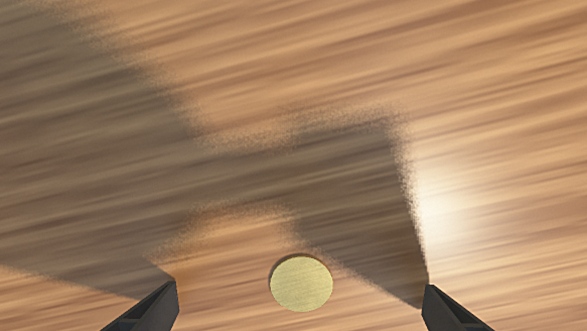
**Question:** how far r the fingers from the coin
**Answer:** 7 mm.

